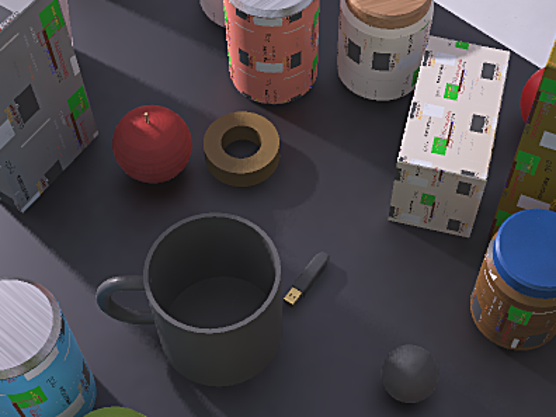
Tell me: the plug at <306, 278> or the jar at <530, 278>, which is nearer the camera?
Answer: the jar
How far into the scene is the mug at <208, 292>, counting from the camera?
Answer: 706 millimetres
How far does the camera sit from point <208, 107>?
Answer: 802 millimetres
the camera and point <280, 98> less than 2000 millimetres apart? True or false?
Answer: true
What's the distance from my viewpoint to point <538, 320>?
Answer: 633 millimetres
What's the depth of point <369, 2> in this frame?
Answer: 725 millimetres
